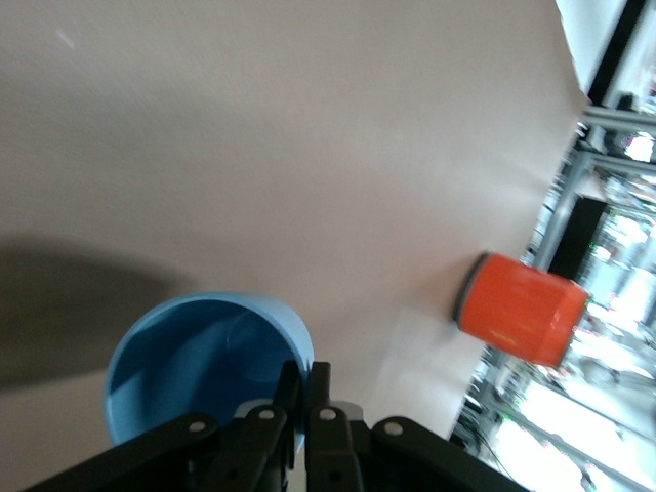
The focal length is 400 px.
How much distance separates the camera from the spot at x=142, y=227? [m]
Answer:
I'd say 0.219 m.
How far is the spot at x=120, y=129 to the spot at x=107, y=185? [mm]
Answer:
Best guess: 28 mm.
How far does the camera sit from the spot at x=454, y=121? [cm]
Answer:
47.4 cm.
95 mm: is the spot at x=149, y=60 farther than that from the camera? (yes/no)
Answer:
yes
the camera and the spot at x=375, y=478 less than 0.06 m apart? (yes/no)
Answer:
no
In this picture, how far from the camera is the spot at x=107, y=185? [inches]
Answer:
Close to 7.7 in.
